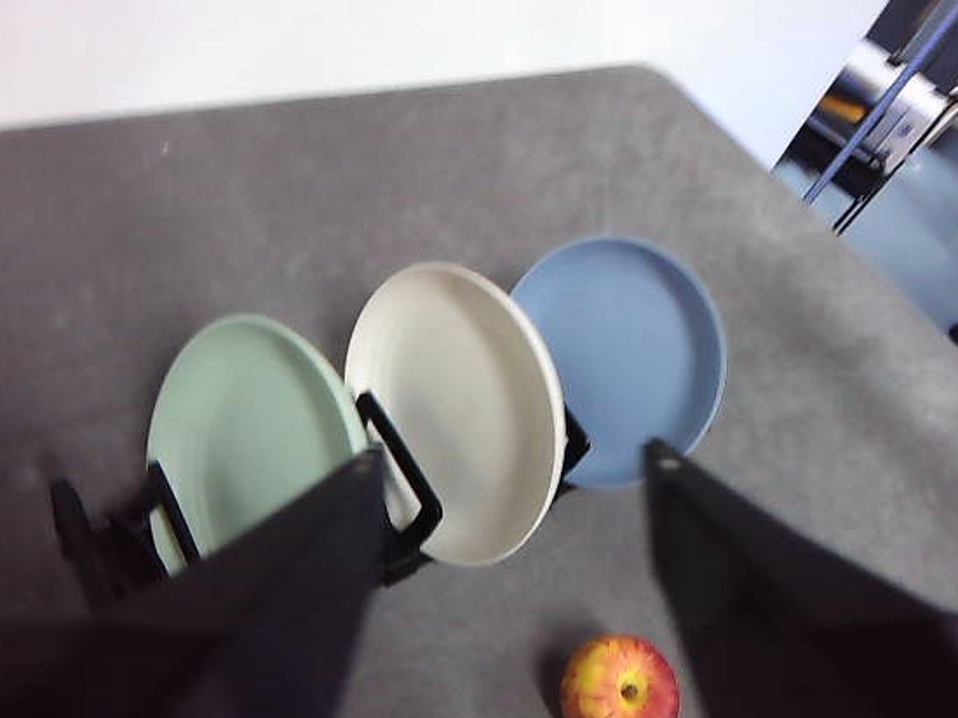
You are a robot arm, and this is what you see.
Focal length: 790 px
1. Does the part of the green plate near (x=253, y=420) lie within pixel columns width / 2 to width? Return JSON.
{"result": "no"}
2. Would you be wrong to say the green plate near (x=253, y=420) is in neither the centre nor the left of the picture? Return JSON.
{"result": "yes"}
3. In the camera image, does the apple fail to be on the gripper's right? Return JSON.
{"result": "no"}
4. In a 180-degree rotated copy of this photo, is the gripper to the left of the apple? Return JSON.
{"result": "no"}
